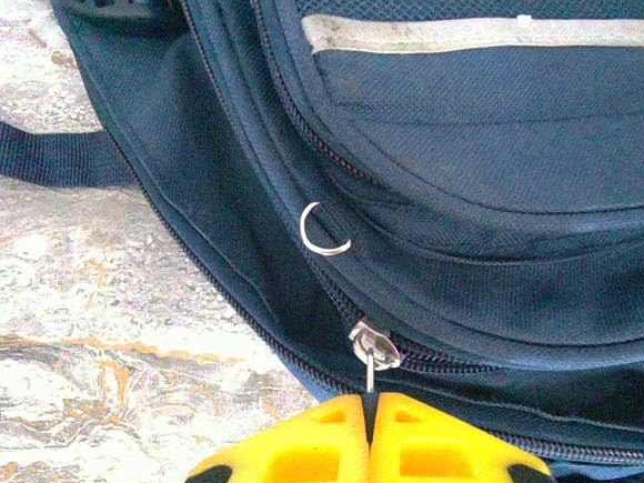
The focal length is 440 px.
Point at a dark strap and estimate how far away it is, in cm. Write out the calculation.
Position in the image: (82, 159)
Endpoints: (63, 186), (68, 133)
Apparent size = √((68 − 63)² + (186 − 133)²) = 53 px
Actual size ≈ 2.2 cm
Distance from the camera = focal length × actual size / apparent size = 440 × 2.2 / 53 = 18.3 cm
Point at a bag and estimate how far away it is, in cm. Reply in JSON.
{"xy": [500, 150], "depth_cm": 9.7}
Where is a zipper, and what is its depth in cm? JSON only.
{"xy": [425, 359], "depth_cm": 10.5}
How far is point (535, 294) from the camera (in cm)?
10.1
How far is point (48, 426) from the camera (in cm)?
16.5
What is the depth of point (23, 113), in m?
0.180
